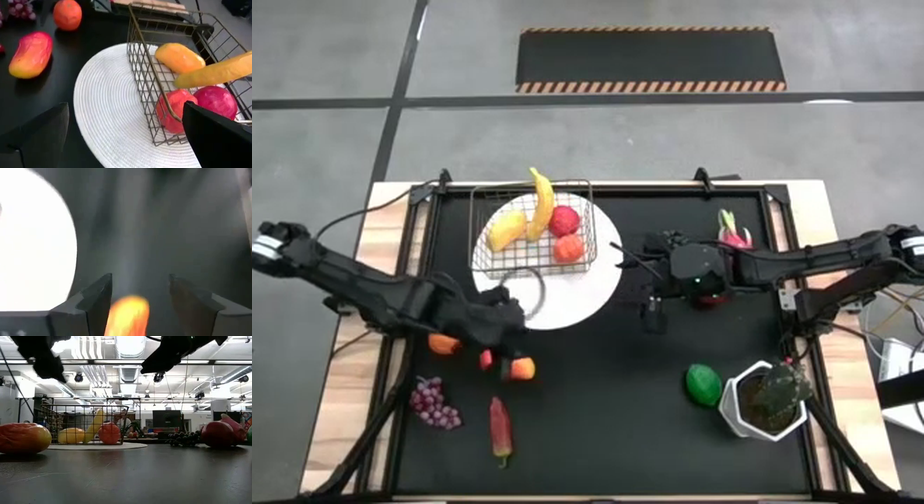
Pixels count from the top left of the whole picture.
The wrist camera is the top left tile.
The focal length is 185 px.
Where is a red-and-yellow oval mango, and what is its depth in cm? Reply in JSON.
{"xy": [31, 53], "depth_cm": 33.7}
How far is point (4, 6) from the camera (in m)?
0.23
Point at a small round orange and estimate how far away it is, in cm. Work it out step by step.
Location: (67, 14)
Edges: (52, 14), (82, 14)
Span in the image = 82 − 52 = 30 px
Real span ≈ 7.0 cm
Depth = focal length × real span ÷ span in the image = 185 × 7.0 ÷ 30 = 43.2 cm
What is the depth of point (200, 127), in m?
0.09
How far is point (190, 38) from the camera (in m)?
0.58
